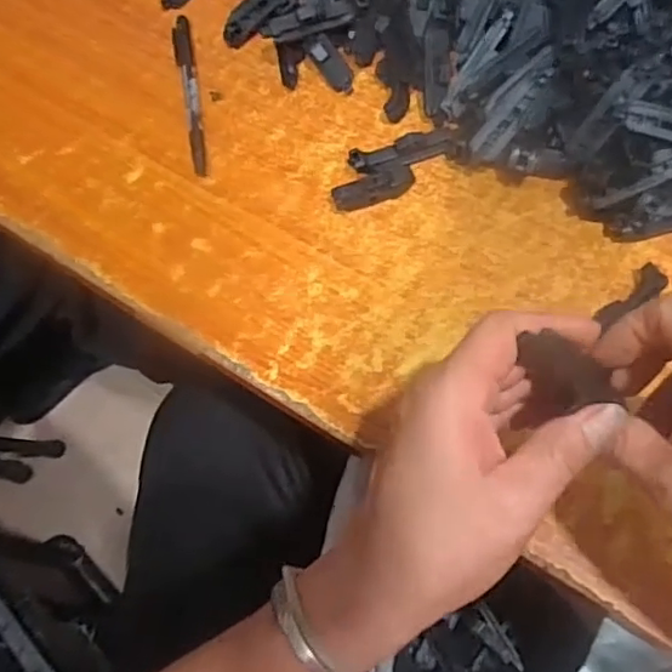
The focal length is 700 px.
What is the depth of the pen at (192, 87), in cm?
49.1
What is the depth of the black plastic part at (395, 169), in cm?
45.1
